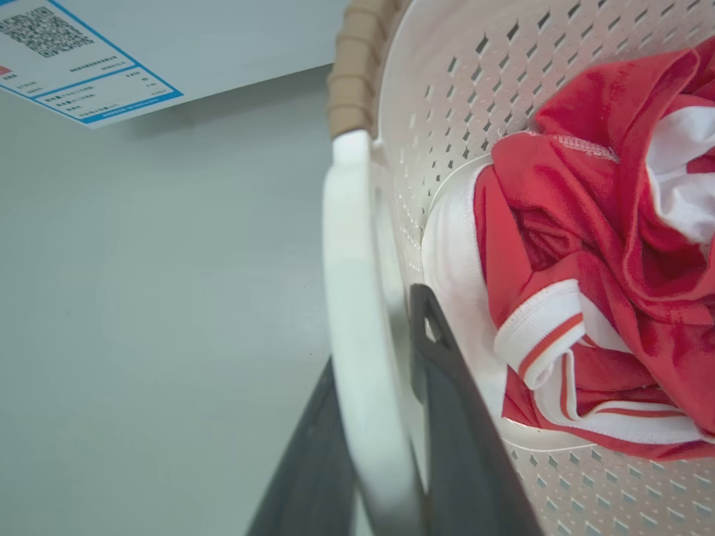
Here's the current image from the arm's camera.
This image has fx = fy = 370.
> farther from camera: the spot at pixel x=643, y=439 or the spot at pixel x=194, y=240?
spot at pixel x=194, y=240
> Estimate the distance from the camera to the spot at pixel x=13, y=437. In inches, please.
9.8
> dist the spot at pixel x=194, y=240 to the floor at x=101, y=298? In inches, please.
2.9
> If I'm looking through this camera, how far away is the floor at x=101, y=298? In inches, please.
9.8
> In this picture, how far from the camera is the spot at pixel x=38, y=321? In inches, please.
9.9
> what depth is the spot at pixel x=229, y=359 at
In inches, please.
9.4
